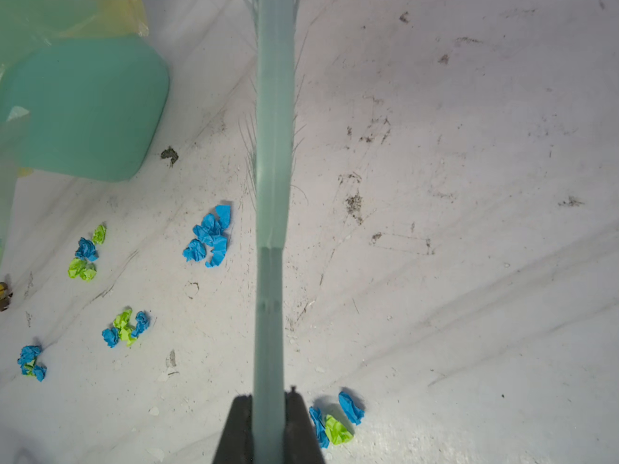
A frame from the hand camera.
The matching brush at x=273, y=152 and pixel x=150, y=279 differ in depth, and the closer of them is the matching brush at x=273, y=152.
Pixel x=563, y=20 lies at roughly twenty-seven centimetres from the camera.
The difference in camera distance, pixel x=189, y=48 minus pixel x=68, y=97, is eleven centimetres.
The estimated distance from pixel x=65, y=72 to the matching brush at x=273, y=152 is thirty-two centimetres.
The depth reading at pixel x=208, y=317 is thirty-six centimetres.
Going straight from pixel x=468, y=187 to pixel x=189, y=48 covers thirty-seven centimetres.
